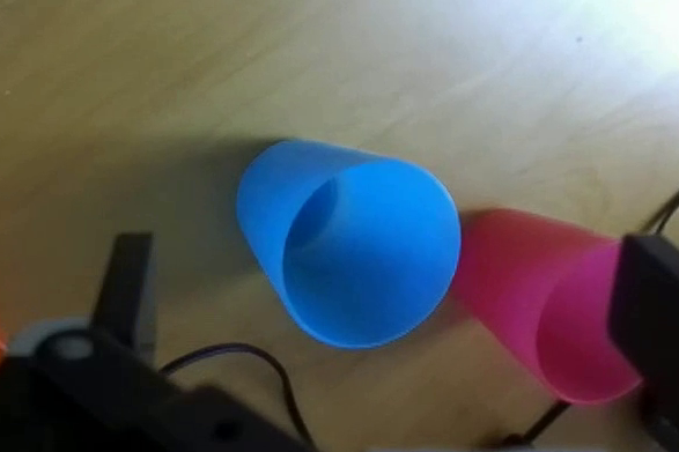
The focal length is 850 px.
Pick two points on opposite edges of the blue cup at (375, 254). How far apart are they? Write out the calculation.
True span ≈ 9.0 cm
Endpoints: (240, 224), (454, 273)
Apparent span = √((454 − 240)² + (273 − 224)²) = 220 px
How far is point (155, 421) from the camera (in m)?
0.092
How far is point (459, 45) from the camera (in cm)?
40.7
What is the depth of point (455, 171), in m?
0.424
